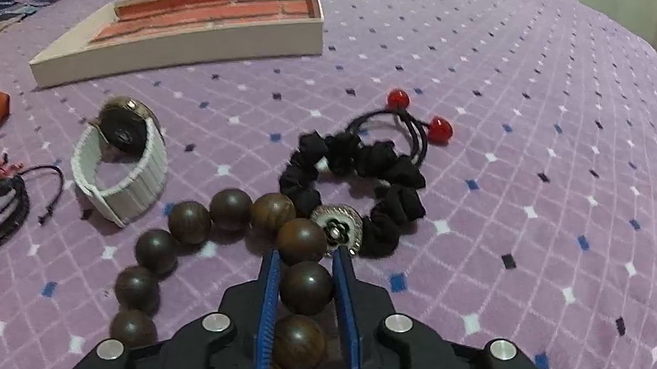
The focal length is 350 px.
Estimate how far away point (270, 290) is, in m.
0.090
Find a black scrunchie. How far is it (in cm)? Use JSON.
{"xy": [400, 206], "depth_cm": 14.1}
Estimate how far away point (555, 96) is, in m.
0.249
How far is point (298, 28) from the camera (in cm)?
29.3
